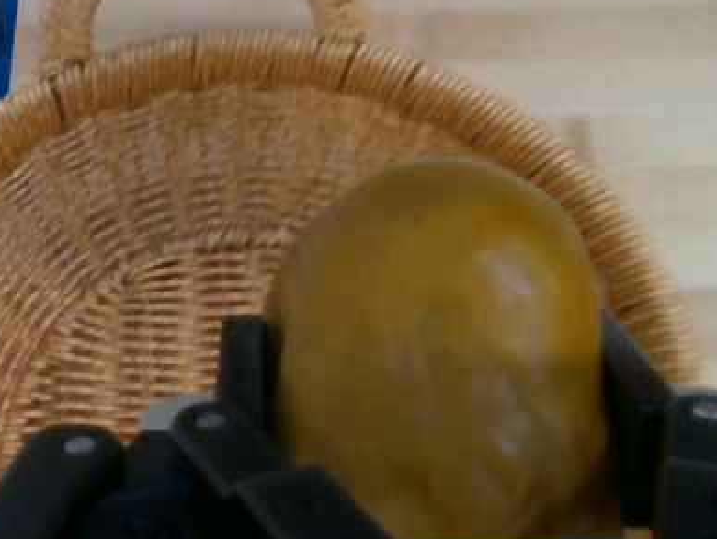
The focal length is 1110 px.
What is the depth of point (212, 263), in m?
0.407
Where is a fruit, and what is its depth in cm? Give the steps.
Position in the image: (447, 343)
Edge pixels: (276, 364), (602, 343)
Size in the image = √((602 - 276)² + (364 - 343)²) = 327 px
Real size ≈ 4.7 cm
Depth = focal length × real size / size in the image = 1110 × 4.7 / 327 = 16.0 cm
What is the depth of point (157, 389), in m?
0.389
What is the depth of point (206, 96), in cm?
38.4
